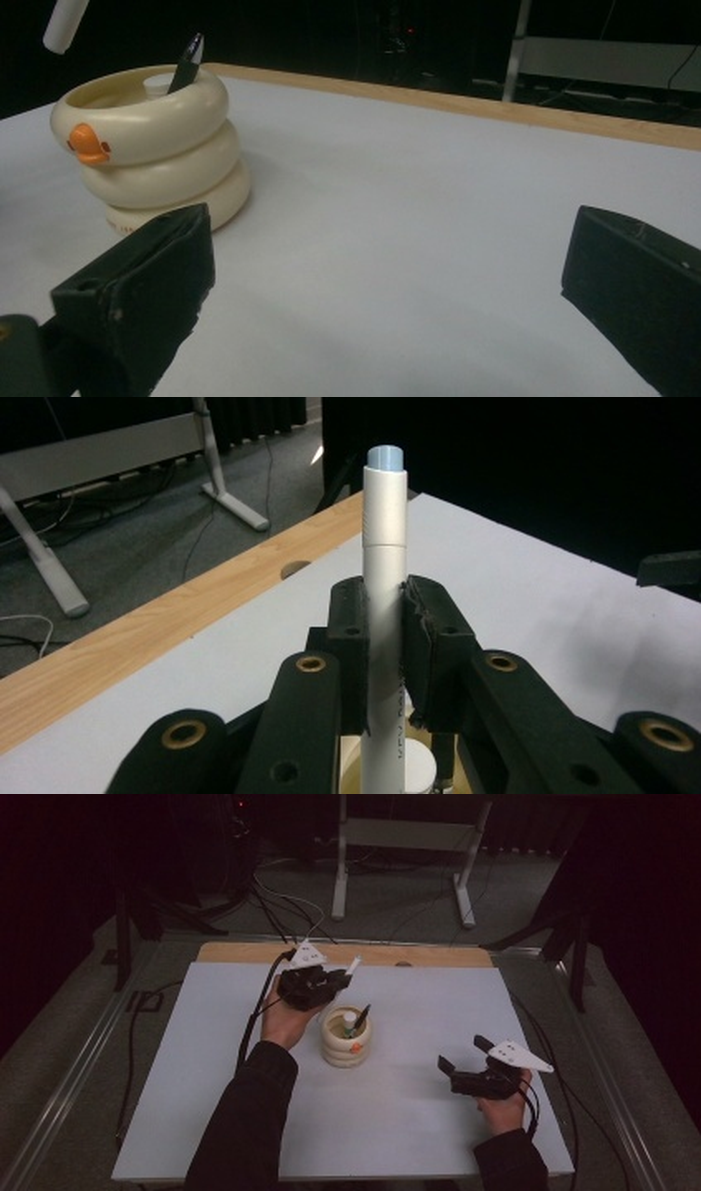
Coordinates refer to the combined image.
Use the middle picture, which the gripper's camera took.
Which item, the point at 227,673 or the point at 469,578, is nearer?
the point at 227,673

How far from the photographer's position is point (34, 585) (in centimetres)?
131.8

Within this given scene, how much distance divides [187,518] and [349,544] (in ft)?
4.728

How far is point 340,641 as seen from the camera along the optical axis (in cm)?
7.5

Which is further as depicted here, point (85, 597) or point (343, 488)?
point (343, 488)

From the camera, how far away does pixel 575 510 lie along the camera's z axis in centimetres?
72.2

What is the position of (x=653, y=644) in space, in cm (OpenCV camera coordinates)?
(30.2, 4.8, 35.5)

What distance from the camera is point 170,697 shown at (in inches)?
11.63

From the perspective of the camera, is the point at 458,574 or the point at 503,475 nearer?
the point at 458,574

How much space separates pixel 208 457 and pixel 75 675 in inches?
59.99

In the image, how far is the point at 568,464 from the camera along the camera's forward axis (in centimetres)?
70.4

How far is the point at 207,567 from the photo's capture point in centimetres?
141.1

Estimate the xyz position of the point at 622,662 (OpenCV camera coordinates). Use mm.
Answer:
(257, 63, 337)

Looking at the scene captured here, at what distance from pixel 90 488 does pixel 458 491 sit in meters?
1.857

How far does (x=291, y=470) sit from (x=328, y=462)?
20.91 inches

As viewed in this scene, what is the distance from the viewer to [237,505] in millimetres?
1672

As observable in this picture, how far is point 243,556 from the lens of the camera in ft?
1.538
